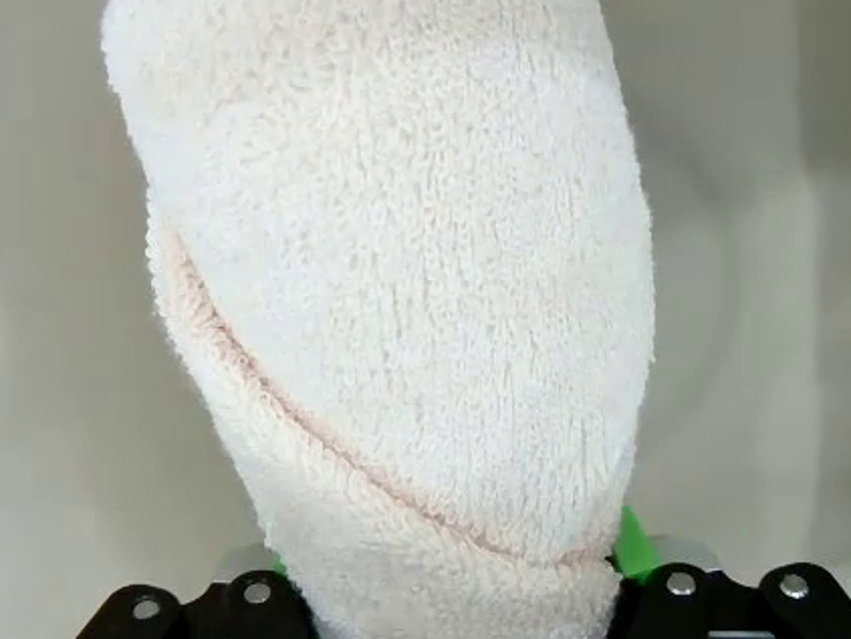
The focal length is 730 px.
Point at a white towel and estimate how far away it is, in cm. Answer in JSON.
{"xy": [363, 77], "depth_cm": 7.7}
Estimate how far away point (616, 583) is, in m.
0.108
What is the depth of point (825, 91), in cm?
17.5
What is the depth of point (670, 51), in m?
0.163
